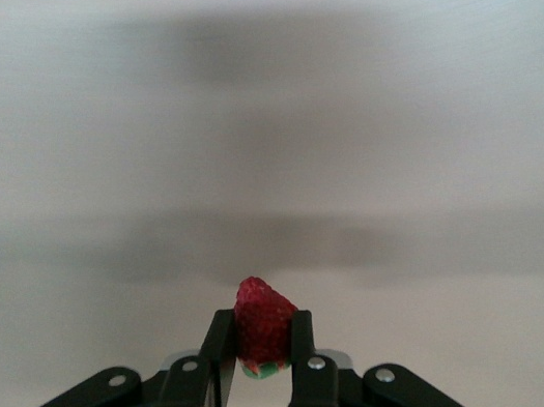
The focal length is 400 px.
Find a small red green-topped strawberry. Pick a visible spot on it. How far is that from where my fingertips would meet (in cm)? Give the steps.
Where the fingertips would meet: at (263, 330), depth ≈ 16.4 cm
Small red green-topped strawberry: at (262, 313), depth ≈ 14.9 cm
Ahead = object depth - fingertip depth = 14.9 - 16.4 = -1.5 cm
Right of the fingertips ≈ 0.1 cm
Down from the fingertips ≈ -1.2 cm
Straight-line distance = √(ahead² + right² + down²) = √((-1.5)² + 0.1² + (-1.2)²) = 1.9 cm
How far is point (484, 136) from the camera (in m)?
0.184
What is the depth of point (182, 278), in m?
0.238
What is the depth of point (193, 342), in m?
0.256
